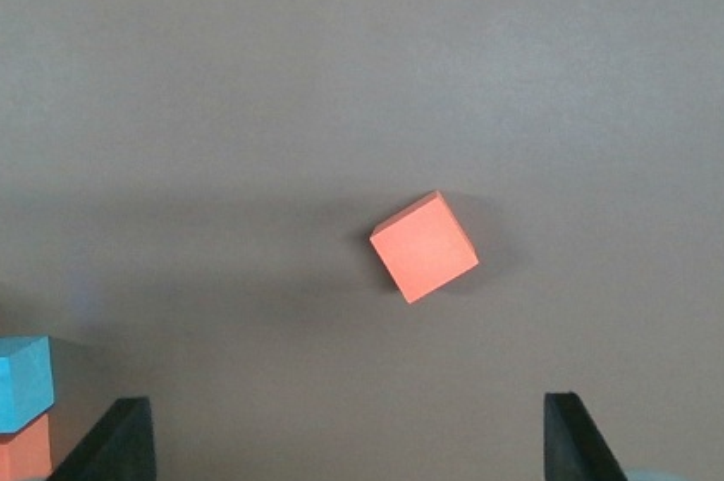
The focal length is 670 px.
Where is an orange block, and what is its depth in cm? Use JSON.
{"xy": [422, 244], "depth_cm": 50.4}
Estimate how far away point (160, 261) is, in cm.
57.2
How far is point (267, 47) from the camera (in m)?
0.56
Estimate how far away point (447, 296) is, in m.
0.56
